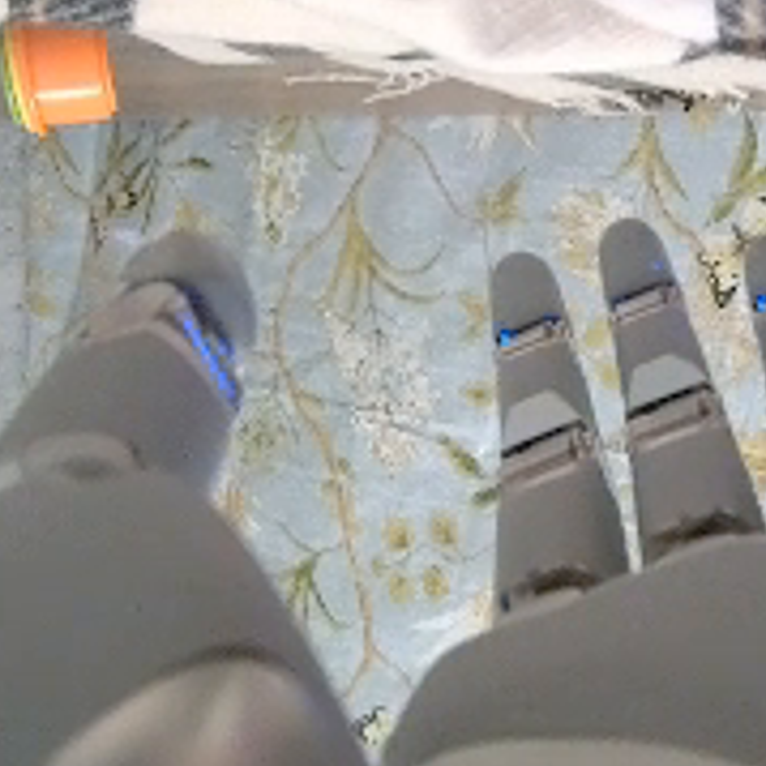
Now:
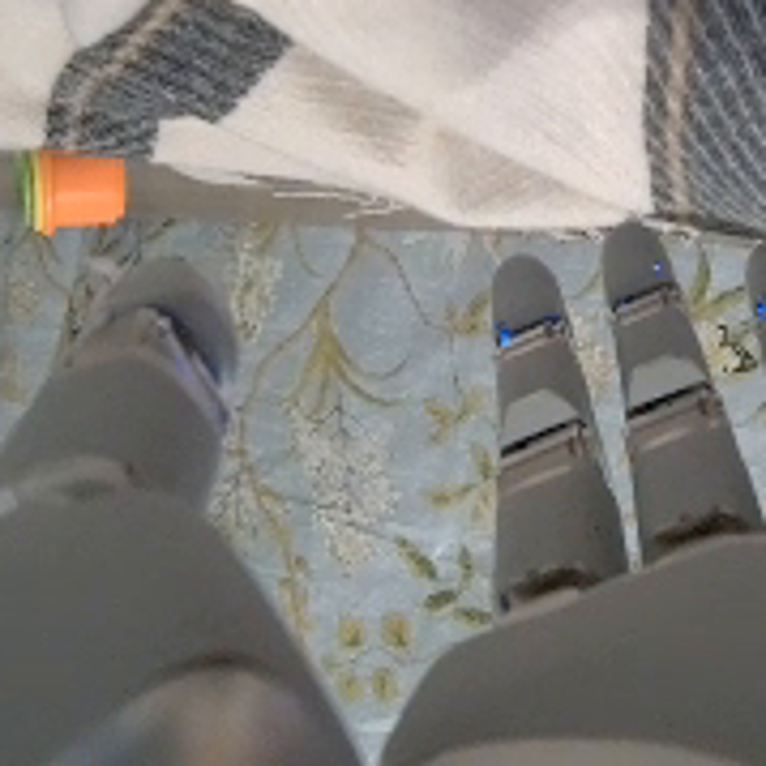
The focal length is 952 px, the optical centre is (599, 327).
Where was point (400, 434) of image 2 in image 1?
[436, 331]
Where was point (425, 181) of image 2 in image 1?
[441, 17]
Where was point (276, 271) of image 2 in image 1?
[300, 168]
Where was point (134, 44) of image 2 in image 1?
out of view
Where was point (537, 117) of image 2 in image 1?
out of view
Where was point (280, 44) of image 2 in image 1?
out of view
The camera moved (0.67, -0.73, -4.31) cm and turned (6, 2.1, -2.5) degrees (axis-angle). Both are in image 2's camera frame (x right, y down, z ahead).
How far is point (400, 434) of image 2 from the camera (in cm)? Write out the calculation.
Same point in image 1: (436, 331)
Lens distortion: small, but non-square pixels can throw off triangulation
Depth by eye ~ 85.1 cm
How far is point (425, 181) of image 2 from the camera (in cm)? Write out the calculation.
Same point in image 1: (441, 17)
Lens distortion: small, but non-square pixels can throw off triangulation
Depth by eye ~ 28.3 cm
